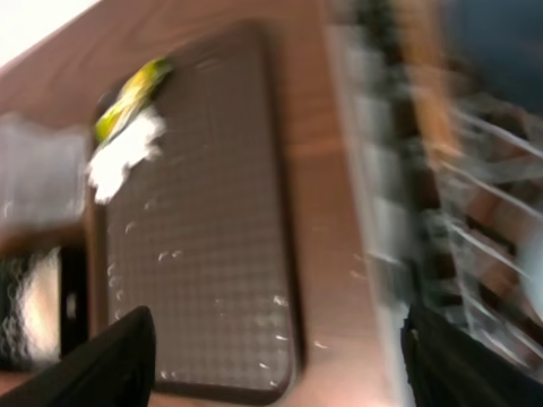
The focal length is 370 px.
Out of the spot at (184, 75) and the spot at (393, 206), which is closer in?
The spot at (393, 206) sits closer.
Identify the one closer to the camera: the spot at (427, 127) or the spot at (19, 115).
The spot at (427, 127).
Measured from the camera, is the spot at (112, 136) farther than the spot at (298, 123)? True or false?
True
I'd like the distance from the camera to the spot at (361, 32). In mm, please.
I'd say 261 mm.
Compute the norm of the vector from the spot at (361, 32) to the spot at (298, 123). In mm, please.
My estimate is 127 mm.
